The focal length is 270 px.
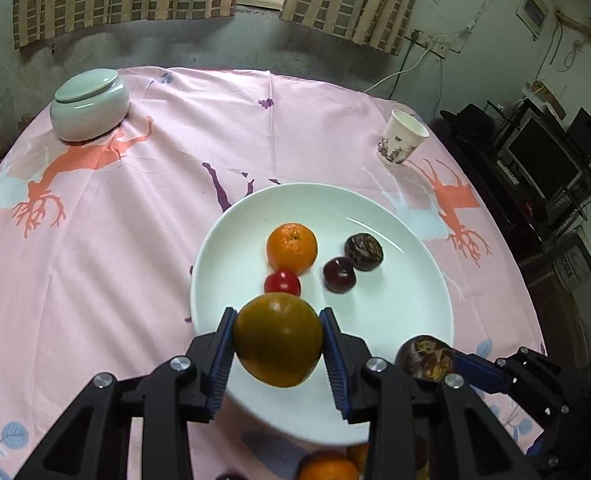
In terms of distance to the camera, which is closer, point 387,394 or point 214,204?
point 387,394

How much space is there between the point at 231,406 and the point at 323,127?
1.408 feet

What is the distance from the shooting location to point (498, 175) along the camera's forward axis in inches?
33.12

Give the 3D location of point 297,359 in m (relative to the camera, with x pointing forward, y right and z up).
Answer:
(0.099, 0.001, -0.048)

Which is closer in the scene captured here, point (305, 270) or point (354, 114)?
point (305, 270)

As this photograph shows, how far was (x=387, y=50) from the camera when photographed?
2.494 ft

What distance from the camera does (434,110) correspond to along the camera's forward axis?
1111 mm

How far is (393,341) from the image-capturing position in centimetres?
23.6

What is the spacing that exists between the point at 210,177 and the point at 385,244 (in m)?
0.218

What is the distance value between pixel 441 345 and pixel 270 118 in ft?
1.315

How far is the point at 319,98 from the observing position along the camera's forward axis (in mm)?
499

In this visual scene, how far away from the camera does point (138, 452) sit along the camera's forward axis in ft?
0.412

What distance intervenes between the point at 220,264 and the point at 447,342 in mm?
231

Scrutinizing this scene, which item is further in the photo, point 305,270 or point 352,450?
point 305,270

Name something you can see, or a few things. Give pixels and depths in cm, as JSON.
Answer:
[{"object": "red cherry tomato", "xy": [283, 282], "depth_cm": 21.2}, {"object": "paper cup", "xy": [402, 144], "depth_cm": 38.4}, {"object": "pale lidded ceramic jar", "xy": [89, 102], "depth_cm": 25.0}, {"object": "white plate", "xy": [402, 312], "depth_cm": 25.8}, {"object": "pink patterned cloth", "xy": [103, 240], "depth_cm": 21.7}, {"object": "green-orange citrus fruit", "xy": [277, 339], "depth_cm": 9.7}]

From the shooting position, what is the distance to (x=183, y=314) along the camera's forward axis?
0.205 metres

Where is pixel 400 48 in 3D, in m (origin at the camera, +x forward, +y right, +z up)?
(0.763, 0.413, 0.729)

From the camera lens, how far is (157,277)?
215 millimetres
